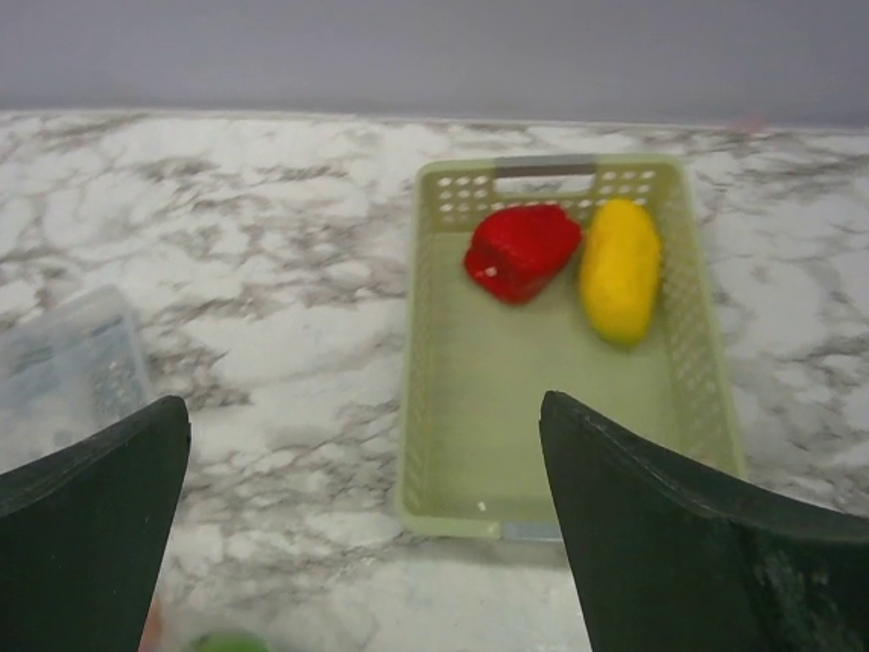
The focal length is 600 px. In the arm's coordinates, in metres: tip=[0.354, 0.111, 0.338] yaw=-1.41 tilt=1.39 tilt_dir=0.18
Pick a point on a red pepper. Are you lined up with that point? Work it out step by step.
Red pepper: at (523, 245)
Spot straight below the gripper: (437, 573)
Error right in the picture ≈ 0.084 m
Error up in the picture ≈ 0.227 m
Picture right, in the arm's axes = (cos(yaw), sin(yaw)) = (cos(-1.41), sin(-1.41)) = (0.160, -0.987)
Picture up, in the arm's axes = (-sin(yaw), cos(yaw)) = (0.987, 0.160)
Move = error right × picture right + error up × picture up = 0.084 × (0.160, -0.987) + 0.227 × (0.987, 0.160) = (0.237, -0.047) m
Goal = tip + move = (0.354, 0.111) + (0.237, -0.047) = (0.591, 0.064) m
Distance to move = √(0.237² + (-0.047)²) = 0.242 m
Lined up (within 0.02 m)? 0.242 ≥ 0.02, so no
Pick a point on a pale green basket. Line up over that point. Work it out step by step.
Pale green basket: at (485, 359)
Spot straight below the gripper: (437, 573)
Error right in the picture ≈ 0.049 m
Error up in the picture ≈ 0.162 m
Picture right, in the arm's axes = (cos(yaw), sin(yaw)) = (cos(-1.41), sin(-1.41)) = (0.160, -0.987)
Picture up, in the arm's axes = (-sin(yaw), cos(yaw)) = (0.987, 0.160)
Move = error right × picture right + error up × picture up = 0.049 × (0.160, -0.987) + 0.162 × (0.987, 0.160) = (0.168, -0.022) m
Goal = tip + move = (0.354, 0.111) + (0.168, -0.022) = (0.522, 0.089) m
Distance to move = √(0.168² + (-0.022)²) = 0.169 m
Lined up to begin with (within 0.02 m)? 0.169 ≥ 0.02, so no
